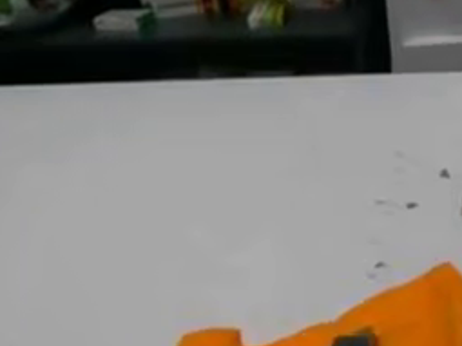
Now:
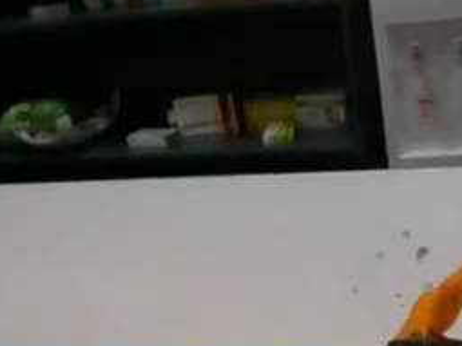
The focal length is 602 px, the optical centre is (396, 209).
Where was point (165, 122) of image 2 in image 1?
[137, 2]
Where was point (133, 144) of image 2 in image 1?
[100, 27]
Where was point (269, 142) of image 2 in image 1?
[255, 25]
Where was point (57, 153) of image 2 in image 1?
[14, 37]
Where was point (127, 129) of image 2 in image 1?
[93, 10]
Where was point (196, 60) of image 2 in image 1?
out of view
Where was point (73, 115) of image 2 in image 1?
out of view
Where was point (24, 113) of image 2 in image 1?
out of view
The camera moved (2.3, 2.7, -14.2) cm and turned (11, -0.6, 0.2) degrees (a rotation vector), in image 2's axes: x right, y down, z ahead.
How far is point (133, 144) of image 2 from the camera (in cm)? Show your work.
In image 1: (100, 27)
Lens distortion: small
With the camera's turn undone = (100, 27) rotated by (-11, 0.6, -0.2) degrees = (118, 149)
Shift in x = 118 - 133 = -15 px
Pixels from centre = 118 - 396 = -278 px
Depth = (focal length * move right - pixels from centre * move ahead) / shift = (602 * 2.3 - (-278) * (-14.2)) / (-15) = (1384.6 - 3947.6) / (-15) = -2563 / (-15) = 170.9 cm
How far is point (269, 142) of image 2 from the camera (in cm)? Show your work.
In image 1: (255, 25)
Lens distortion: small
With the camera's turn undone = (255, 25) rotated by (-11, 0.6, -0.2) degrees = (266, 147)
Shift in y = 147 - 142 = 5 px, too small to triangulate
Depth ≈ 162.7 cm
